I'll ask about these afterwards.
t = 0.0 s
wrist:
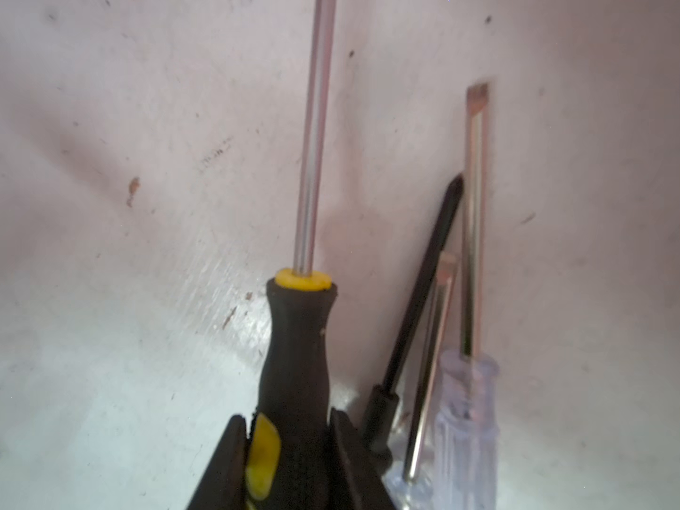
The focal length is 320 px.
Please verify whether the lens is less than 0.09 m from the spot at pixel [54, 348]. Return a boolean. false
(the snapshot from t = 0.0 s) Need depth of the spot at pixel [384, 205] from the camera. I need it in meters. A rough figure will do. Maybe 0.10 m.
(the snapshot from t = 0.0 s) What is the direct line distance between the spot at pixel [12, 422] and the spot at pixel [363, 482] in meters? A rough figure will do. I'd say 0.18 m.
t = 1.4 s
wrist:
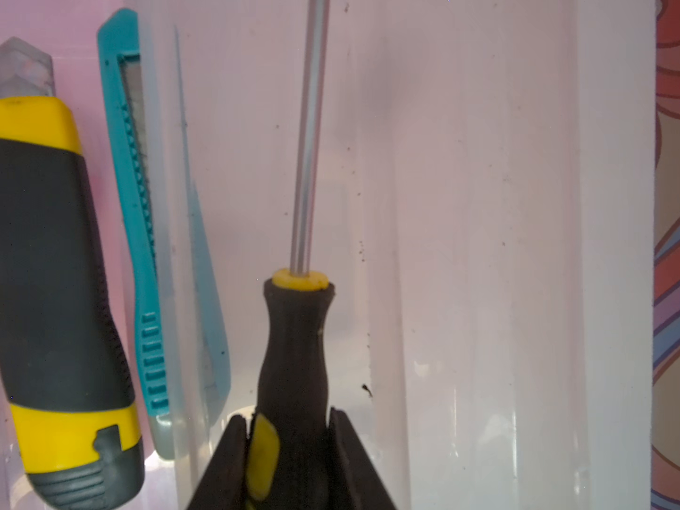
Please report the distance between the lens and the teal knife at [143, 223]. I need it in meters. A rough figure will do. The camera is 0.11 m from the teal knife at [143, 223].
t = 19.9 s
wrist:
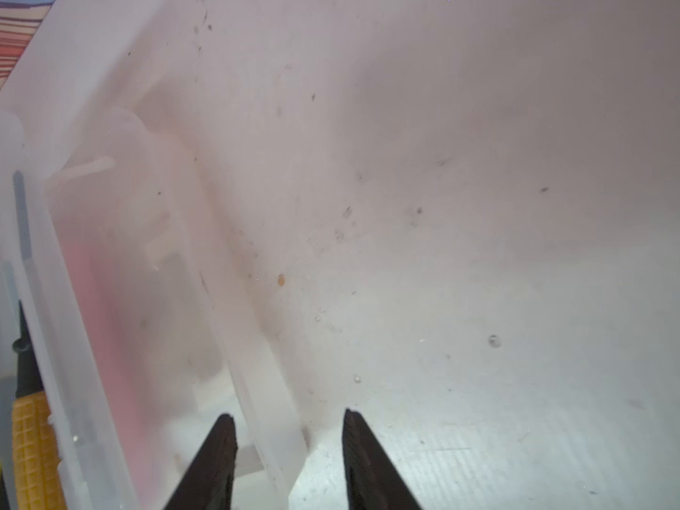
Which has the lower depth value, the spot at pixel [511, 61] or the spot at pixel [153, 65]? It's the spot at pixel [511, 61].
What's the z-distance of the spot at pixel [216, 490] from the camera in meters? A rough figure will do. 0.07 m from the camera.
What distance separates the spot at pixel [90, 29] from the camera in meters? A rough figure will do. It's roughly 0.28 m from the lens.
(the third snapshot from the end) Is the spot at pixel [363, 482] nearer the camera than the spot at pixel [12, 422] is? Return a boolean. true
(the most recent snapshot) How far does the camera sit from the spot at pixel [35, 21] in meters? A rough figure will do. 0.34 m from the camera.
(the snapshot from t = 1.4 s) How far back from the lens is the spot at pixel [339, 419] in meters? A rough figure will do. Somewhere near 0.09 m.
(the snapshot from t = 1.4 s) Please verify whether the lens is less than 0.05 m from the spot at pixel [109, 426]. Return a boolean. false
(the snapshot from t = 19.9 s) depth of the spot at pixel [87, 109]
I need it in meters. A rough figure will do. That's 0.29 m.
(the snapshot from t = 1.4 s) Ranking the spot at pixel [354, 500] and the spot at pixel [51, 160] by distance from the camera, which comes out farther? Probably the spot at pixel [51, 160].
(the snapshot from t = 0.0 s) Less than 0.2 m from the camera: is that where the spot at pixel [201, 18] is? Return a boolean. true
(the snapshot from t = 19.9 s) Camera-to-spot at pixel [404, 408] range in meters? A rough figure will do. Roughly 0.19 m from the viewpoint.
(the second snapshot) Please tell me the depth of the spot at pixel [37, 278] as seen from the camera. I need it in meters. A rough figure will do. Approximately 0.09 m.
